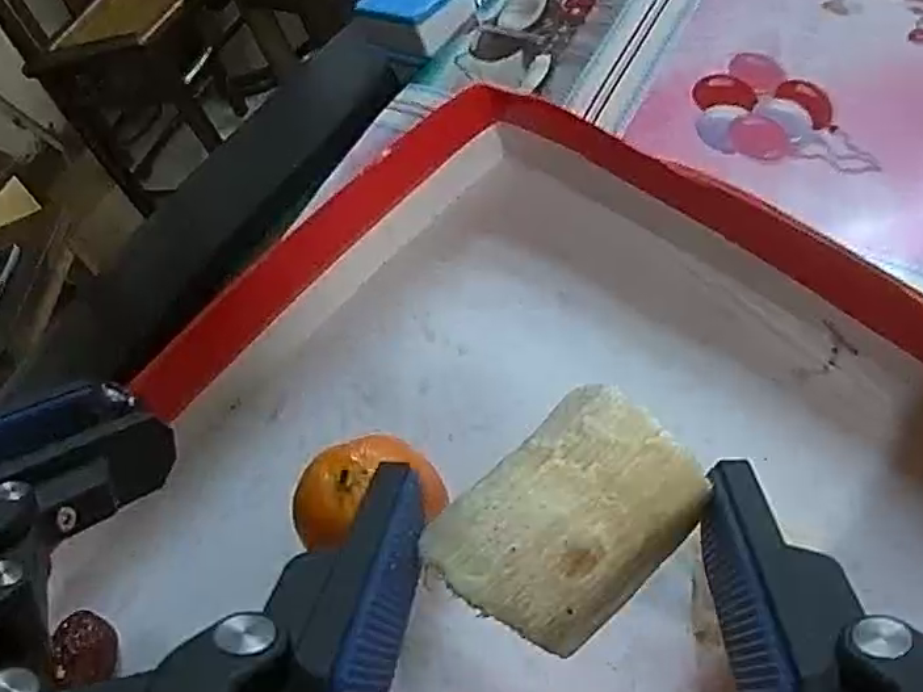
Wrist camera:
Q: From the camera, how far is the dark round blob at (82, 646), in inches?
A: approx. 6.8 inches
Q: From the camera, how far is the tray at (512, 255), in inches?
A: approx. 9.4 inches
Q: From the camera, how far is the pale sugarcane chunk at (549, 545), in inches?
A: approx. 4.0 inches
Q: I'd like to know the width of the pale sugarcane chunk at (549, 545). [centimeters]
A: approx. 3.5 centimeters
